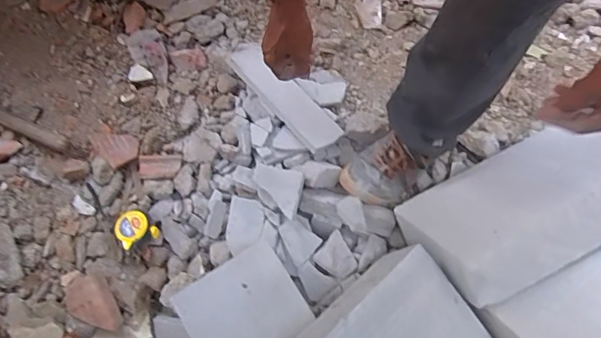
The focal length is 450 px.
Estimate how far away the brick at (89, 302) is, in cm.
83.6
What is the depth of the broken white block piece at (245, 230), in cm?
88.0
